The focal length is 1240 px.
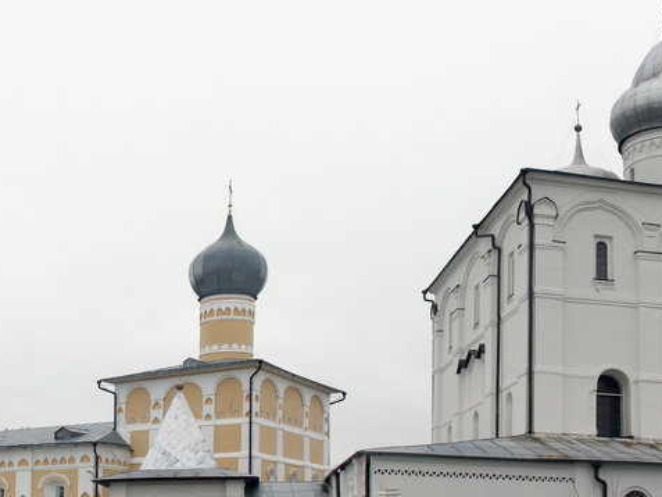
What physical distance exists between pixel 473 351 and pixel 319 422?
14049 millimetres

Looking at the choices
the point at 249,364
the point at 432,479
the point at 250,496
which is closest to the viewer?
the point at 432,479

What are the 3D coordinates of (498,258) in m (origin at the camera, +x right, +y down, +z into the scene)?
(3.89, 0.25, 29.05)

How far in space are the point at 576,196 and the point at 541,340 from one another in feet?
11.1

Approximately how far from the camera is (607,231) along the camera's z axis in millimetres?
27943

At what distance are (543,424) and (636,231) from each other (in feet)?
16.5

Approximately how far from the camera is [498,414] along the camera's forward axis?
92.5ft

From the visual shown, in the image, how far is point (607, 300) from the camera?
27598 millimetres

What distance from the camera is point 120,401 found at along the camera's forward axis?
41.8m

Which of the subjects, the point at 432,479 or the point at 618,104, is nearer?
the point at 432,479

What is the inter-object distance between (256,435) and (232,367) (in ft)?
7.45

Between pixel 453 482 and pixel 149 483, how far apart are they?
9.81 metres

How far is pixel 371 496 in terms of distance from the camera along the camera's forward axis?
23199 mm

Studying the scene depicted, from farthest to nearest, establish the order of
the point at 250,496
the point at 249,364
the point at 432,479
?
the point at 249,364, the point at 250,496, the point at 432,479

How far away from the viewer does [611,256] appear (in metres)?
27.9

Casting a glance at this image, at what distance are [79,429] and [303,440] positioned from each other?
7.80 metres

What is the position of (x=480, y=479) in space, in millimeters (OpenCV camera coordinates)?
(2861, 4422, 23731)

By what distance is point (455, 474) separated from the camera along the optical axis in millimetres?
23564

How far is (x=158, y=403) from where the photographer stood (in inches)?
1600

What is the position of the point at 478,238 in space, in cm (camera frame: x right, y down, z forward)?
(358, -24, 3056)

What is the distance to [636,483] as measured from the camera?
80.5 ft

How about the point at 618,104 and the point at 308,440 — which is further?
the point at 308,440

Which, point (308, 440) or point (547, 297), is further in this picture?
point (308, 440)
